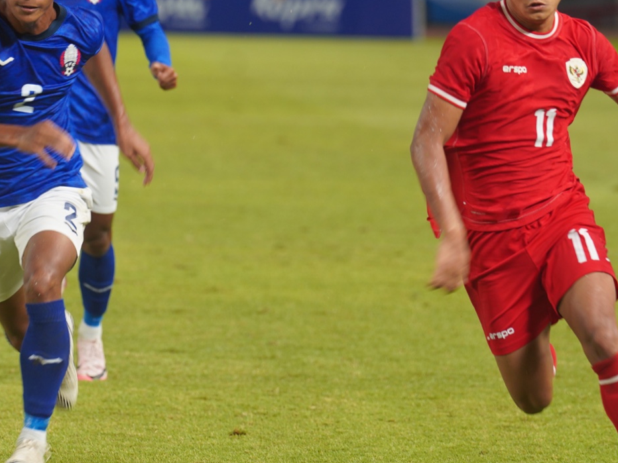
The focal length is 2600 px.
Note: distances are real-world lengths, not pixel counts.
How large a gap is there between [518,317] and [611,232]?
453 inches

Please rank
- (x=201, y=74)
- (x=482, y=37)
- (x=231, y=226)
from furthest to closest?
(x=201, y=74) → (x=231, y=226) → (x=482, y=37)

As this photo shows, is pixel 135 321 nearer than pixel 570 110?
No

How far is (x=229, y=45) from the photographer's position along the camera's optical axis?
6434 centimetres

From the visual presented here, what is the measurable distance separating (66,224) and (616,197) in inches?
579

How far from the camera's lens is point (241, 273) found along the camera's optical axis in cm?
1681

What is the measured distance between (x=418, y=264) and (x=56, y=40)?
28.0ft

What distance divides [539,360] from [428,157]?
3.01ft

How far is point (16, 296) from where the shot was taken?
405 inches

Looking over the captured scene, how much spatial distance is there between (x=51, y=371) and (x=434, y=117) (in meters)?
1.60

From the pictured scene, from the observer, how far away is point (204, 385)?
11737mm

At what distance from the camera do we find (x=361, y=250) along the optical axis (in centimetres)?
1864

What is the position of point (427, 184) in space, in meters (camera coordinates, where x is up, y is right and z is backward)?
(0.16, 0.39, -8.57)

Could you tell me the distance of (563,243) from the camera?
342 inches

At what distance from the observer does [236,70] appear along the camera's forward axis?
1968 inches

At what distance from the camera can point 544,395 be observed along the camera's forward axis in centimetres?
926

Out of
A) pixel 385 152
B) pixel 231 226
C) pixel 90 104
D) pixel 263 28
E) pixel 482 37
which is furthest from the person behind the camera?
pixel 263 28

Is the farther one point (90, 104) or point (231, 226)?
point (231, 226)

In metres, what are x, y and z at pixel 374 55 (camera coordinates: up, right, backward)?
(4.06, 1.52, -60.03)

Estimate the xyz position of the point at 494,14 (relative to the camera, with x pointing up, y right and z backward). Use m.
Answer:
(0.75, 0.64, -8.92)

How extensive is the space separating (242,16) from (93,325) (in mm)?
59691

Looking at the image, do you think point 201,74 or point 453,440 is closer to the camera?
point 453,440

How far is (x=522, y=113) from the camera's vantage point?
892 cm
